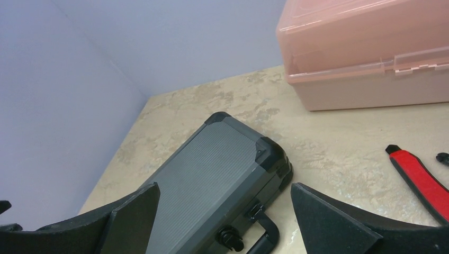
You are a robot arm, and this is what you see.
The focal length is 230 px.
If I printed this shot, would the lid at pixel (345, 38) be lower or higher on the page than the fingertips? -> higher
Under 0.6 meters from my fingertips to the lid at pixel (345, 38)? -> yes
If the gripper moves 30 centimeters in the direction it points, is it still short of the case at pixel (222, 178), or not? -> no
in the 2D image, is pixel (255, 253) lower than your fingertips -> yes
